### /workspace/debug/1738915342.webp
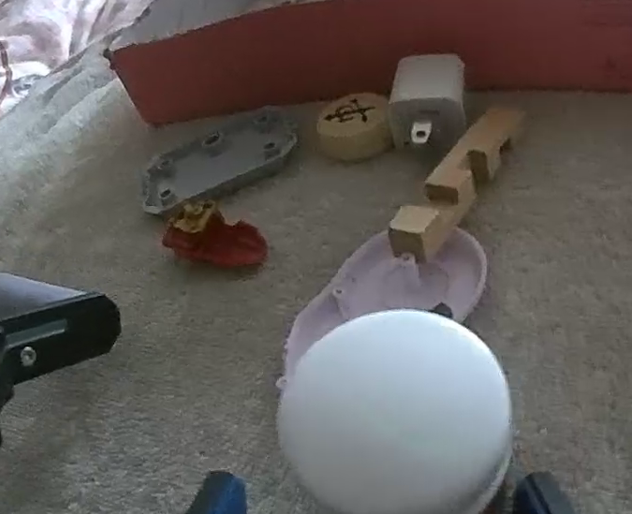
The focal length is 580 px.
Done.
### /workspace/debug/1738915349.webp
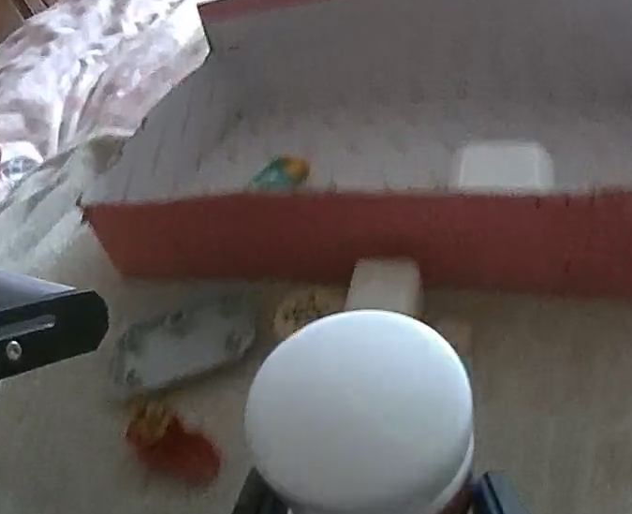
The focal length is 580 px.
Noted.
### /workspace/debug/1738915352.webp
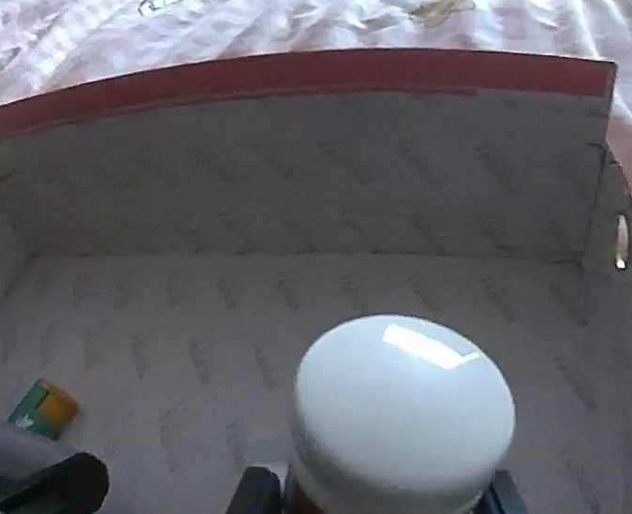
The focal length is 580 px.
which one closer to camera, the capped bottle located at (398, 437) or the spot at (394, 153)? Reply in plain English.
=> When the capped bottle located at (398, 437) and the spot at (394, 153) are compared by distance to the camera, the closer is the capped bottle located at (398, 437).
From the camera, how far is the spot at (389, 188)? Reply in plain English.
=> The camera sees the spot at (389, 188) at a depth of 20.6 centimeters.
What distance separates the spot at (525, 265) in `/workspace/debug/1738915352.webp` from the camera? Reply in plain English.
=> The camera is separated from the spot at (525, 265) in `/workspace/debug/1738915352.webp` by 21.1 centimeters.
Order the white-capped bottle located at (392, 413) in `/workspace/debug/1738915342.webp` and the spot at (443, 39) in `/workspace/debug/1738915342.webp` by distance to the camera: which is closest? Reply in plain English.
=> Of the white-capped bottle located at (392, 413) in `/workspace/debug/1738915342.webp` and the spot at (443, 39) in `/workspace/debug/1738915342.webp`, the one in front from the camera's view is the white-capped bottle located at (392, 413) in `/workspace/debug/1738915342.webp`.
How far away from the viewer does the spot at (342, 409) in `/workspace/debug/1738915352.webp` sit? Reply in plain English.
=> The camera is separated from the spot at (342, 409) in `/workspace/debug/1738915352.webp` by 9.2 centimeters.
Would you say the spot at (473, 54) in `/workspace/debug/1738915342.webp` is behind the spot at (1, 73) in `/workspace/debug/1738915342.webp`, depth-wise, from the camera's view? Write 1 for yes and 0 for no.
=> 0
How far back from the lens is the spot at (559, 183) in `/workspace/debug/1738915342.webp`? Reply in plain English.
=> Along the camera's viewing axis, the spot at (559, 183) in `/workspace/debug/1738915342.webp` is 17.2 centimeters out.
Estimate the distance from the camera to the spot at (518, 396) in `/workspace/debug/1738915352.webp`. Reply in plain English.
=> The distance between the lens and the spot at (518, 396) in `/workspace/debug/1738915352.webp` is 17.1 centimeters.
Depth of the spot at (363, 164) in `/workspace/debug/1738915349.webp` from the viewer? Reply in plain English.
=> The distance between the lens and the spot at (363, 164) in `/workspace/debug/1738915349.webp` is 30.8 centimeters.
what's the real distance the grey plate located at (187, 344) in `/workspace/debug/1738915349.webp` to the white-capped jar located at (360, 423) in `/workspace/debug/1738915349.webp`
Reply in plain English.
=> The 3D distance between the grey plate located at (187, 344) in `/workspace/debug/1738915349.webp` and the white-capped jar located at (360, 423) in `/workspace/debug/1738915349.webp` comes to 15.8 centimeters.
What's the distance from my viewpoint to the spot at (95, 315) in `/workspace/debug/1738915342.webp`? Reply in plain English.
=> Measured from the camera, the spot at (95, 315) in `/workspace/debug/1738915342.webp` is 16.1 centimeters away.
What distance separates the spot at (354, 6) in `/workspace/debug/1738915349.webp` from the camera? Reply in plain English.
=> Looking through the camera, the spot at (354, 6) in `/workspace/debug/1738915349.webp` is about 32.2 centimeters away.
